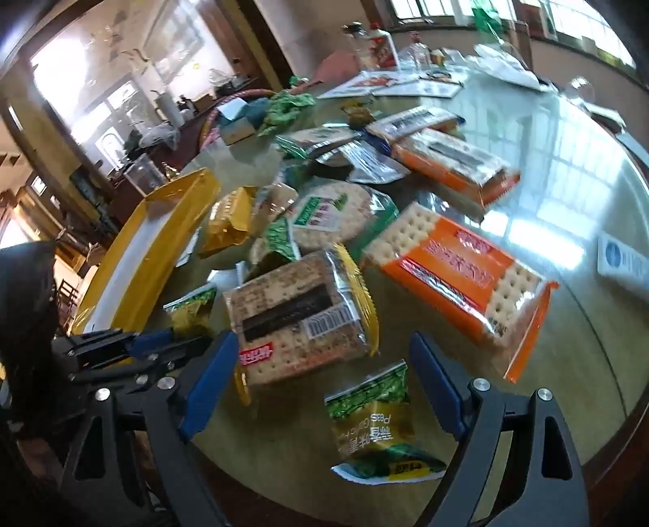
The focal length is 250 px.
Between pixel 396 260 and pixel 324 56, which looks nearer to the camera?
pixel 396 260

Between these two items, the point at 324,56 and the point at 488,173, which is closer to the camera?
the point at 488,173

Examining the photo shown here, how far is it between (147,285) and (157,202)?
0.255m

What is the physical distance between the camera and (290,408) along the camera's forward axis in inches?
6.34

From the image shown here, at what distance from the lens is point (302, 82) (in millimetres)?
641

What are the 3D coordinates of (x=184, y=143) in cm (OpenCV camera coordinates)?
(-78.8, -70.9, 114.5)

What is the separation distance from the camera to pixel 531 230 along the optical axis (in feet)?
0.527

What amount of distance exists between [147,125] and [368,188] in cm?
158.5

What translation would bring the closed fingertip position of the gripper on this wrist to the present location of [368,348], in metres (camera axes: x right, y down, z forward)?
(0.023, 0.006, -0.006)

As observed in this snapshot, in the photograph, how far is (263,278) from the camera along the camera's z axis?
0.514 ft

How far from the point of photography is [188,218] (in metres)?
0.272

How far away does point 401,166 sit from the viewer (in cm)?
22.3

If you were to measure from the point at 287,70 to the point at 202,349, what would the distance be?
1.973m

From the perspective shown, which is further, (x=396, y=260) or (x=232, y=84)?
(x=232, y=84)

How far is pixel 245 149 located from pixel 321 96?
0.751ft

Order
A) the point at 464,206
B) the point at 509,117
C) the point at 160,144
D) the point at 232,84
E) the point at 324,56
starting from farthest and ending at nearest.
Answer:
the point at 324,56 > the point at 232,84 > the point at 160,144 > the point at 509,117 > the point at 464,206

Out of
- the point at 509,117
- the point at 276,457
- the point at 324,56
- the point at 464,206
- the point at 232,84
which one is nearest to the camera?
the point at 276,457

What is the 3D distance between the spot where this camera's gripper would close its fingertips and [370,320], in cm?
2.6

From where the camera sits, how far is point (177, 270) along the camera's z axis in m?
0.306

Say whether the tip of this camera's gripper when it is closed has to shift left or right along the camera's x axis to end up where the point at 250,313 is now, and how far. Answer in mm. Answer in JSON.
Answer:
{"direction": "left", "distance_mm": 46}

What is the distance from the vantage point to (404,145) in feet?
0.708

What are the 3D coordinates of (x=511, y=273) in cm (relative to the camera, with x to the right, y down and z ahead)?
(10.6, 0.4, 11.0)

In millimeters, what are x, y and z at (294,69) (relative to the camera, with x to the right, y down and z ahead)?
(-211, -1516, 1461)

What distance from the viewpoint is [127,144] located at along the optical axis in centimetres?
100.1

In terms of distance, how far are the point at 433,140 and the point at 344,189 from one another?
109 mm

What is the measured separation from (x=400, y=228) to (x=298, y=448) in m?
0.167

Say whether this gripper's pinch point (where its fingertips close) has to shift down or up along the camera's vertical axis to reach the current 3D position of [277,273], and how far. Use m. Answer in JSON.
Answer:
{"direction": "up", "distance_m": 0.032}
